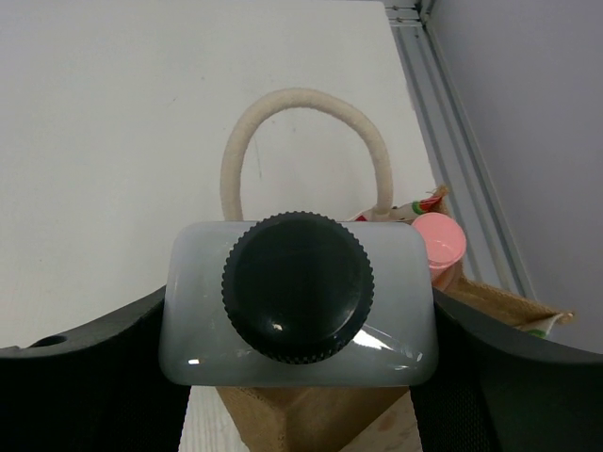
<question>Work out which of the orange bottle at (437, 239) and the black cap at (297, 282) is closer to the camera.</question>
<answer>black cap</answer>
